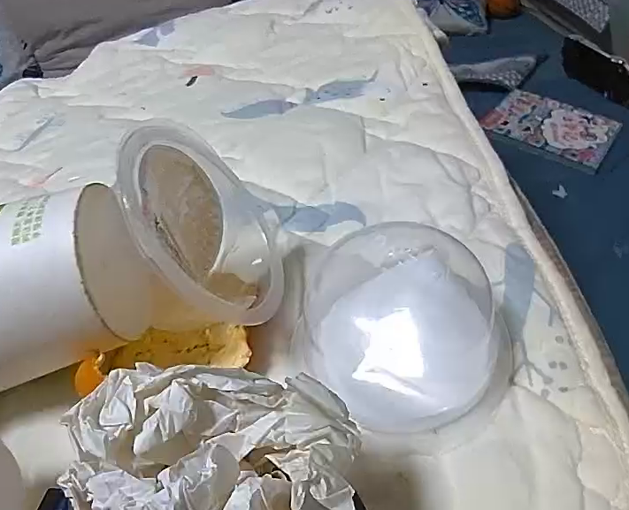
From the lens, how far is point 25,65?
4.554 ft

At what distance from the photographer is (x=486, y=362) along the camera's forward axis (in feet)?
0.52

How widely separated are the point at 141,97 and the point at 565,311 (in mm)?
322

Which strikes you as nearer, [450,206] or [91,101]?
[450,206]

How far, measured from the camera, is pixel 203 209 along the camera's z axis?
0.578 feet

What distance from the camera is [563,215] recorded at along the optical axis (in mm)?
666

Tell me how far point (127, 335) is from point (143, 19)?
139.7 cm

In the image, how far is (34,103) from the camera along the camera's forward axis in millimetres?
446

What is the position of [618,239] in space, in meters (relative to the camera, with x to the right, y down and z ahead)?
(0.389, -0.037, 0.618)

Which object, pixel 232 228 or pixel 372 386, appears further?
pixel 232 228

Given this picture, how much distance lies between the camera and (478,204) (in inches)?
8.51

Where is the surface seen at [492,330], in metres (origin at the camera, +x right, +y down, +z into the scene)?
(0.057, 0.022, 0.167)

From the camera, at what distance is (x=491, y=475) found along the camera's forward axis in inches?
5.21

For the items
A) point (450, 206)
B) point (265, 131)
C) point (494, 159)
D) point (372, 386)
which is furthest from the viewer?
point (265, 131)

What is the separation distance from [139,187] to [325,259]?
83mm

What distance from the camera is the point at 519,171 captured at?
74.3 centimetres

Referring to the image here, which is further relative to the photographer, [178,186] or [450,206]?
[450,206]

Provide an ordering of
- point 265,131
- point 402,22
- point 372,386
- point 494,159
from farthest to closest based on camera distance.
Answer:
1. point 402,22
2. point 265,131
3. point 494,159
4. point 372,386

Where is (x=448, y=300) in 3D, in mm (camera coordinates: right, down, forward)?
(44, 13, 175)

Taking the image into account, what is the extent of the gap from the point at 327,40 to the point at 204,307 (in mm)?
277

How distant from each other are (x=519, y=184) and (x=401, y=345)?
63.2cm

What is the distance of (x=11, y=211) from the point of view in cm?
14.5
